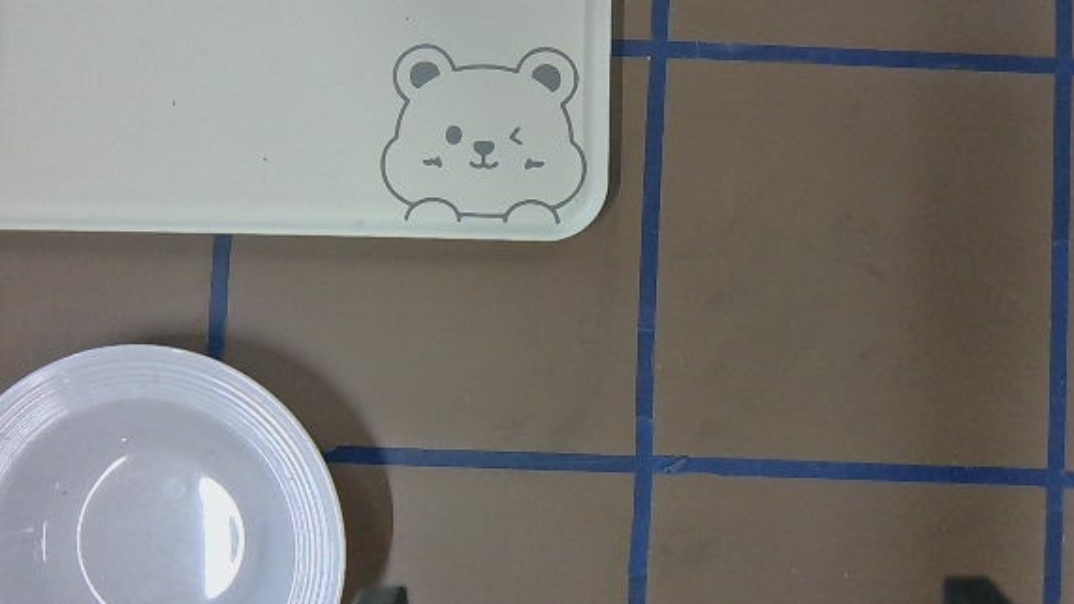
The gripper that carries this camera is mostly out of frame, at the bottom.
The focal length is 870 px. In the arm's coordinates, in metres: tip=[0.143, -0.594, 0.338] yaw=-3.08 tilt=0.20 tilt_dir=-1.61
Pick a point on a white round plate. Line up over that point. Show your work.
White round plate: at (173, 548)
Going straight down, the gripper lands at: (618, 440)
Offset right in the image ≈ -0.252 m
Offset up in the image ≈ -0.055 m
Image right, in the arm's axes = (cos(yaw), sin(yaw)) = (cos(-3.08), sin(-3.08)) = (-0.998, -0.062)
Image up, in the arm's axes = (-sin(yaw), cos(yaw)) = (0.062, -0.998)
Move = offset right * image right + offset up * image up = -0.252 * (-0.998, -0.062) + (-0.055) * (0.062, -0.998) = (0.248, 0.071) m
Target = tip + move = (0.143, -0.594) + (0.248, 0.071) = (0.391, -0.523) m
Length of the move = sqrt(0.248^2 + 0.071^2) = 0.258 m
Lined up already (within 0.02 m)? 0.258 >= 0.02, so no
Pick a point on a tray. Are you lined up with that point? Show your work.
Tray: at (269, 32)
Going straight down, the gripper lands at: (618, 440)
Offset right in the image ≈ -0.196 m
Offset up in the image ≈ 0.237 m
Image right, in the arm's axes = (cos(yaw), sin(yaw)) = (cos(-3.08), sin(-3.08)) = (-0.998, -0.062)
Image up, in the arm's axes = (-sin(yaw), cos(yaw)) = (0.062, -0.998)
Move = offset right * image right + offset up * image up = -0.196 * (-0.998, -0.062) + 0.237 * (0.062, -0.998) = (0.210, -0.224) m
Target = tip + move = (0.143, -0.594) + (0.210, -0.224) = (0.353, -0.818) m
Length of the move = sqrt(0.210^2 + (-0.224)^2) = 0.307 m
Lined up (within 0.02 m)? 0.307 >= 0.02, so no
